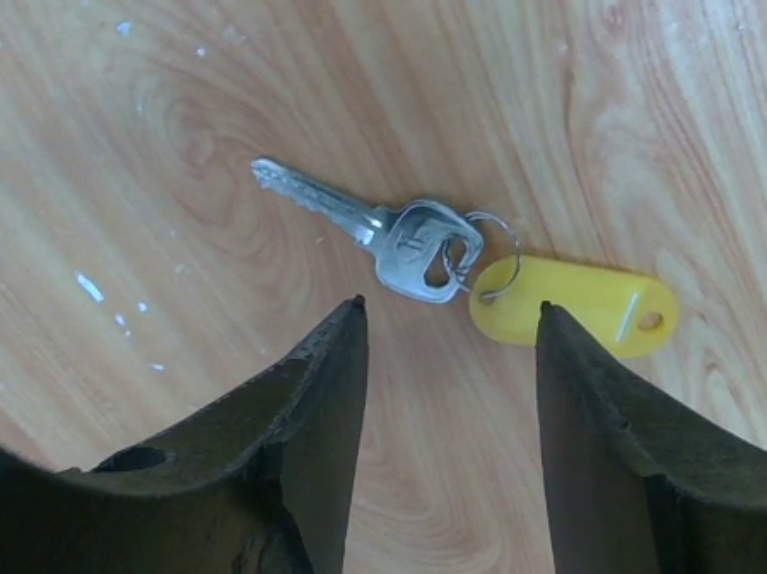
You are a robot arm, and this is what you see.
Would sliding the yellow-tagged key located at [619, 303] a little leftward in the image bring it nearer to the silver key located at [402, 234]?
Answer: yes
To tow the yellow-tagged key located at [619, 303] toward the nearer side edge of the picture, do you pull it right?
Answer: yes
